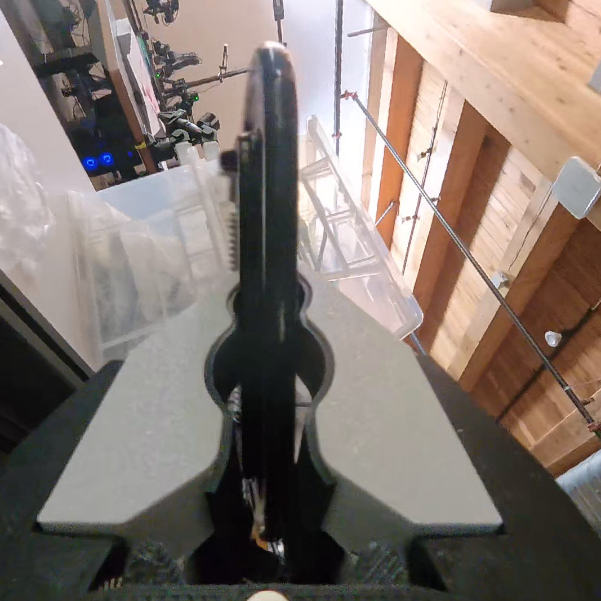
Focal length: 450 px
(1) Which is nearer to the camera, would you say: pixel (179, 34) or pixel (360, 519)? Tell me briefly.
Solution: It looks like pixel (360, 519) is nearer.
(2) Pixel (511, 17) closer than pixel (230, 27)?
Solution: yes
(3) Where along the depth axis is pixel (319, 62), counting from the camera? A rough figure will do. Tell me briefly.
Solution: Approximately 4.8 m.
(4) Find the depth of pixel (3, 332). A rough figure will do. Tell me briefly.
Solution: I'd estimate 0.2 m.
